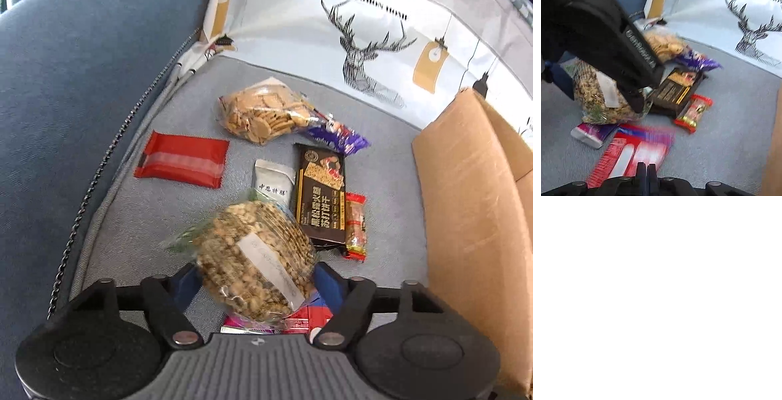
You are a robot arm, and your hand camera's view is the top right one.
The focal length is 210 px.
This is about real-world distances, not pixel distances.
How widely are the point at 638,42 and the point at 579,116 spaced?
6.30 inches

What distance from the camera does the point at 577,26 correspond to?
0.107 metres

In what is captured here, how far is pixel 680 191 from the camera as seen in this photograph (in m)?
0.084

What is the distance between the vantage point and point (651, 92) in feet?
0.898

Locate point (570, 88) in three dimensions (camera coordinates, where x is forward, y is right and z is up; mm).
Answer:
(228, -104, 13)

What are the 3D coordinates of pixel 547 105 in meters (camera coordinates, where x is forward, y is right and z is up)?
(0.257, -0.155, -0.007)

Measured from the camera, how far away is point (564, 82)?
0.719ft

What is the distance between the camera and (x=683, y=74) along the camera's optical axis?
316mm

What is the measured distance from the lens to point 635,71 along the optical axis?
144 millimetres

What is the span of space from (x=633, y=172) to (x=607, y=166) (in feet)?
0.091

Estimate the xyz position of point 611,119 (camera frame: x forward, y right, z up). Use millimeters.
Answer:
(215, -52, -22)

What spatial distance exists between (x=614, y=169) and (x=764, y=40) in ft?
1.530

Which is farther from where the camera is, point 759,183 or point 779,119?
point 779,119

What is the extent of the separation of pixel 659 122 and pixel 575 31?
166 millimetres

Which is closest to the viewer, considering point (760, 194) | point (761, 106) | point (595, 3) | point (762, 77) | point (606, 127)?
point (595, 3)

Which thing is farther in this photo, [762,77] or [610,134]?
[762,77]

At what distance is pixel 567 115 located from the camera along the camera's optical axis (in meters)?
0.246

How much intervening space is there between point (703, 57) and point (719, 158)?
16.7cm

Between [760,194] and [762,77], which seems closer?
[760,194]

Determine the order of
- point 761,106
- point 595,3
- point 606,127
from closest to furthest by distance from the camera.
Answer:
point 595,3
point 606,127
point 761,106

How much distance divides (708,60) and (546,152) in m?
0.261

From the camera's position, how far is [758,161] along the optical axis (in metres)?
0.224

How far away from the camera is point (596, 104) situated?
0.206 metres
